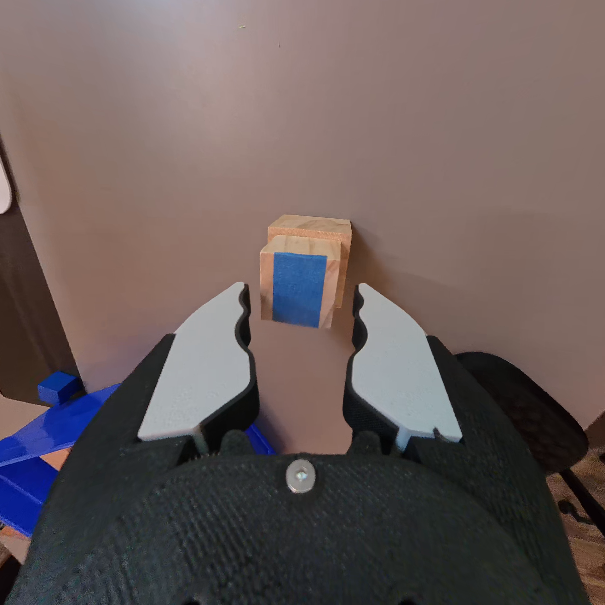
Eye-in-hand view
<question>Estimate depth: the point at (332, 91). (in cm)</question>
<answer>16.0</answer>
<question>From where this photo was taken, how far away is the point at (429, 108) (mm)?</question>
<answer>158</answer>
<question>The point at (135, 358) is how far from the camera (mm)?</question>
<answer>290</answer>
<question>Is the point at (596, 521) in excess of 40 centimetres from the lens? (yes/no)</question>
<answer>yes</answer>
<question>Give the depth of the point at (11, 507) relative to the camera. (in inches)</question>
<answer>11.5</answer>
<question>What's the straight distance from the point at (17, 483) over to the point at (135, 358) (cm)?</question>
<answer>21.3</answer>
